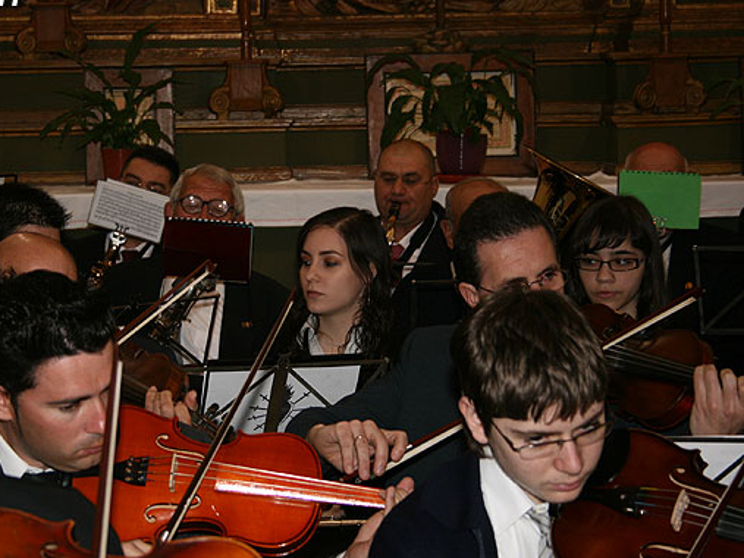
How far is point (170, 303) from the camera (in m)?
3.176
